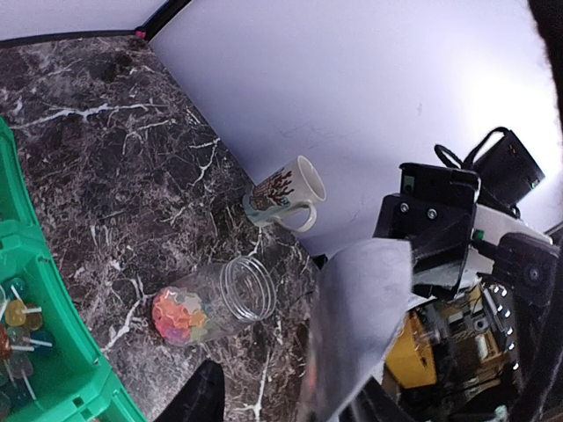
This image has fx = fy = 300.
Q1. Sorting by position in the frame with the lowest in the image listed first, which of the jar or the mug comes first?
A1. the jar

Q2. Viewed upside down, would the jar look higher in the photo than the mug?
A2. yes

Q3. If the jar and the mug were slid sideways until both sat on one line of sight from the camera, which would block the view of the other, the mug or the jar?
A3. the jar

Q4. Is the green plastic bin near (76, 387) farther from the right or left edge of the photo?
A4. right

